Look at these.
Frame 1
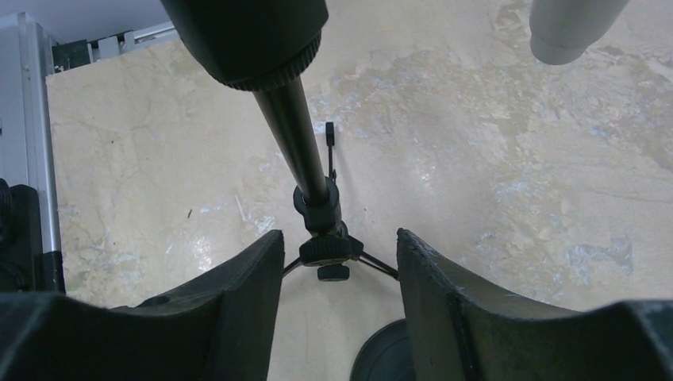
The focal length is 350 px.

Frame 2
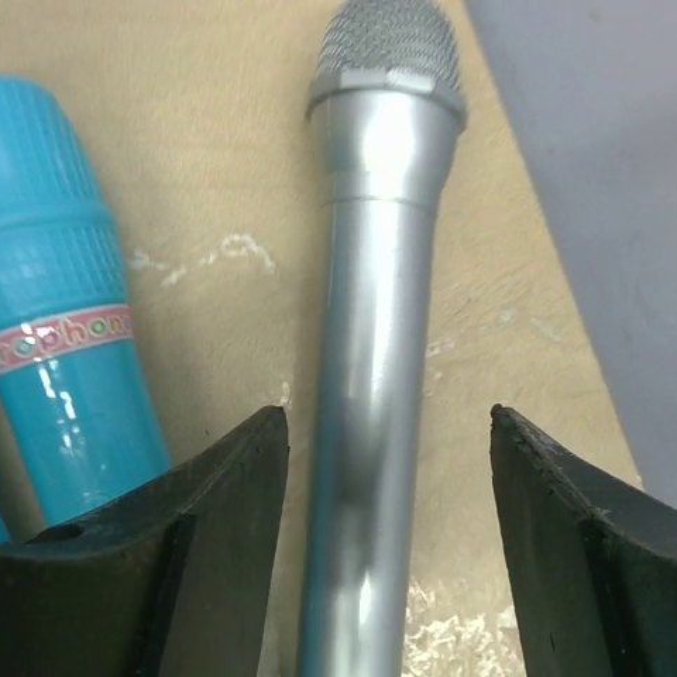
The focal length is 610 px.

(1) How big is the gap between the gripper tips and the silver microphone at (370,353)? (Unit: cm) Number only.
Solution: 4
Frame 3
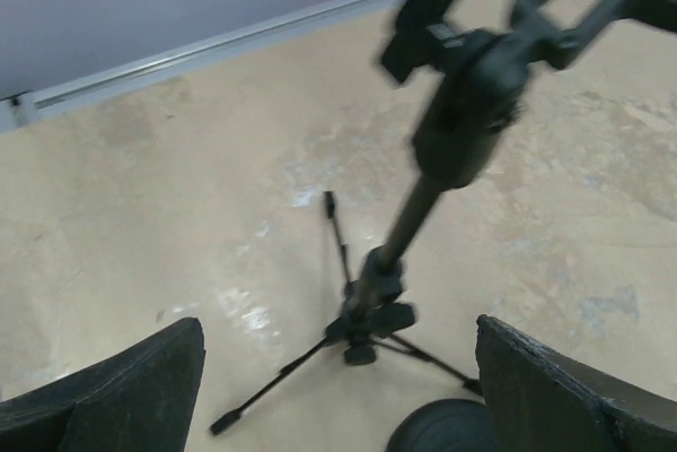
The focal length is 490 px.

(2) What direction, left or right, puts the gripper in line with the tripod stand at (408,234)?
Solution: right
